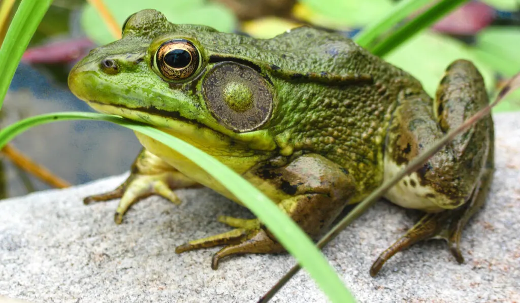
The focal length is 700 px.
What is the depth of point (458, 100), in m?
0.13
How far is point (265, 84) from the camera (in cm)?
12.2
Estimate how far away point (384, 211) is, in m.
0.13
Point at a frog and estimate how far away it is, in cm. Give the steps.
Pixel: (289, 128)
Edges: (68, 81), (492, 168)
Size in pixels = √((492 - 68)² + (168 - 81)²) = 433 px
True size ≈ 7.7 cm
Depth = focal length · true size / size in pixels = 700 · 7.7 / 433 = 12.4 cm
